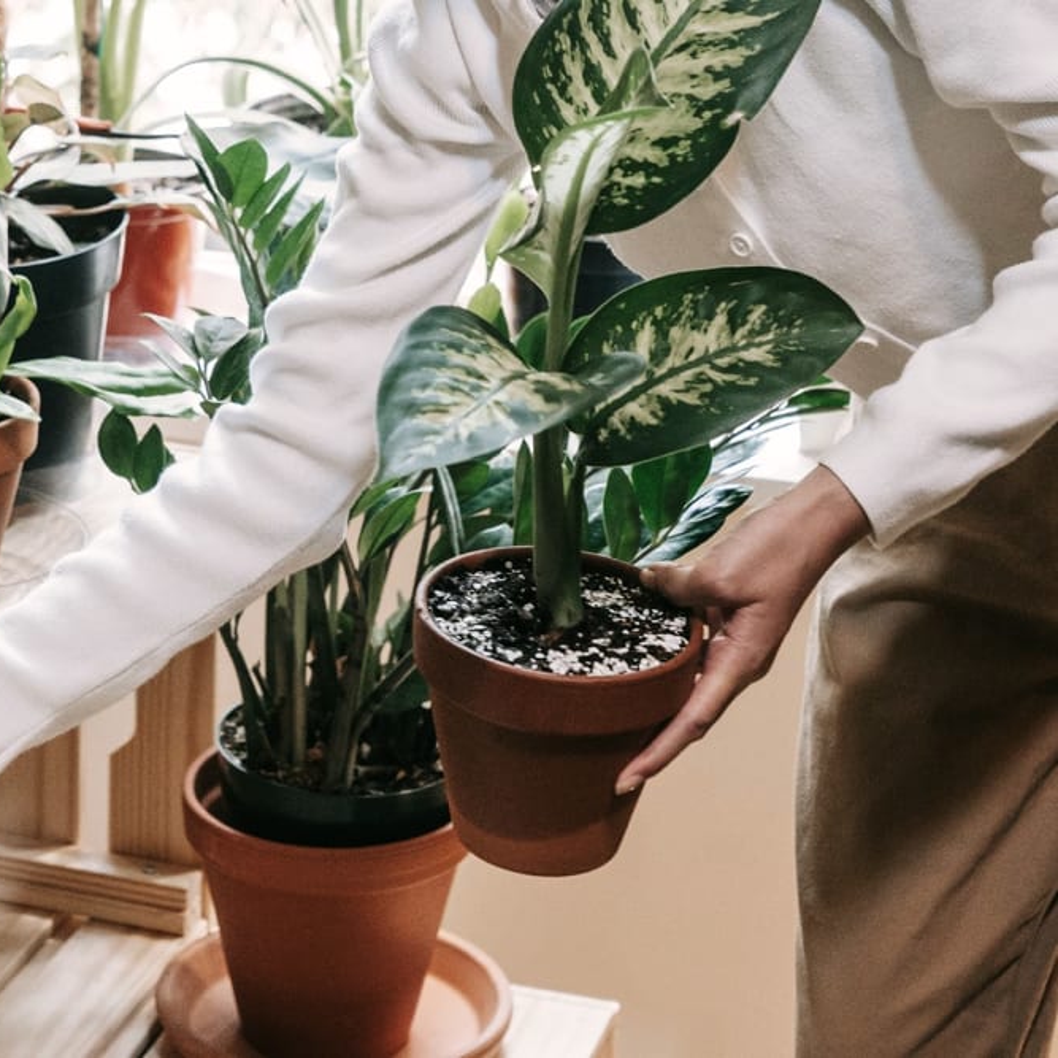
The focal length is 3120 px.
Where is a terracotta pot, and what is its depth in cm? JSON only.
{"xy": [541, 741], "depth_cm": 155.4}
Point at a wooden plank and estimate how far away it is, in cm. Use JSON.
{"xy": [54, 877], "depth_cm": 235.4}
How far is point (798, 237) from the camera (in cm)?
156.0
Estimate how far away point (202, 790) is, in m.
2.142
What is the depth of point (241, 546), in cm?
168.3
